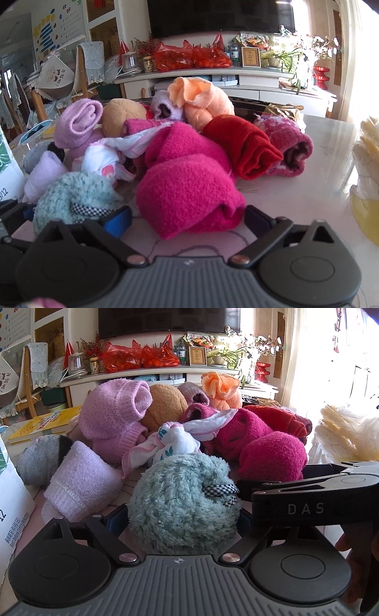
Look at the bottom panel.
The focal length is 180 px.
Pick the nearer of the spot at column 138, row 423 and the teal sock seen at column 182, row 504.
Between the spot at column 138, row 423 and the teal sock seen at column 182, row 504, the one that comes first in depth is the teal sock seen at column 182, row 504.
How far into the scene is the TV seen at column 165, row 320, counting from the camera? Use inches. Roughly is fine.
Measured from the camera, the TV seen at column 165, row 320 is 43 inches away.
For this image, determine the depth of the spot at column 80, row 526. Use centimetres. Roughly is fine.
The range from the camera to the spot at column 80, row 526 is 8 centimetres.
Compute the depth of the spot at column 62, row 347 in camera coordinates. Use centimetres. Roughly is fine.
Relative to the camera, the spot at column 62, row 347 sits at a depth of 115 centimetres.
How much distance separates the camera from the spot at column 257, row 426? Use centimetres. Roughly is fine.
The camera sees the spot at column 257, row 426 at a depth of 18 centimetres.
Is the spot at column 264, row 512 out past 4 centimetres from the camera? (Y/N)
Y
